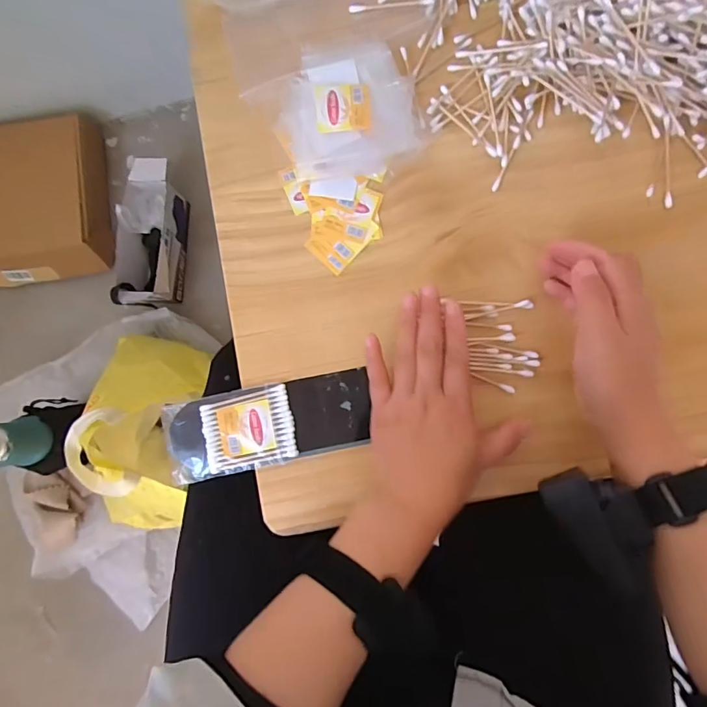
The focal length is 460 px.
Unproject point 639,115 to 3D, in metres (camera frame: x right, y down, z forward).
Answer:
(0.225, -0.188, 0.362)

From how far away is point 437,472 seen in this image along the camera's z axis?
0.983ft

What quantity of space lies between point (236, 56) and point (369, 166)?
0.483ft

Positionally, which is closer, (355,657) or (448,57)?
(355,657)

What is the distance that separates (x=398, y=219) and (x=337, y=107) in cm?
10.2

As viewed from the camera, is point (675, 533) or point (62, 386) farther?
point (62, 386)

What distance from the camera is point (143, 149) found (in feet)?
3.17

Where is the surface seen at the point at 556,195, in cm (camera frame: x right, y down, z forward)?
(16.5, -12.8, 37.3)

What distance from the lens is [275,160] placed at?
40.2 centimetres

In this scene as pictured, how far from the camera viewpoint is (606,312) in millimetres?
287

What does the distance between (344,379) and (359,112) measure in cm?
21.8

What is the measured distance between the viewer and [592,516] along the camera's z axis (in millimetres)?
269

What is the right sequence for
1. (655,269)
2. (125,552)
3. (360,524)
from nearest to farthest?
(360,524), (655,269), (125,552)

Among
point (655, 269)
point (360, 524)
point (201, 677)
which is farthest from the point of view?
point (655, 269)

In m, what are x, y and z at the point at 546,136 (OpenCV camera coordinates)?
(0.159, -0.178, 0.378)

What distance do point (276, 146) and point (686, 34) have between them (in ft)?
1.06

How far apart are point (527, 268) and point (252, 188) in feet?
0.80

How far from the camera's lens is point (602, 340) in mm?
281

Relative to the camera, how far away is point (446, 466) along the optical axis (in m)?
0.30

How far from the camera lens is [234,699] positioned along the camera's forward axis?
222mm

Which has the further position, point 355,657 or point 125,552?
point 125,552

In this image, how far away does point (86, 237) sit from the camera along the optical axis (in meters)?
0.90

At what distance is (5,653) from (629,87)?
1503 mm
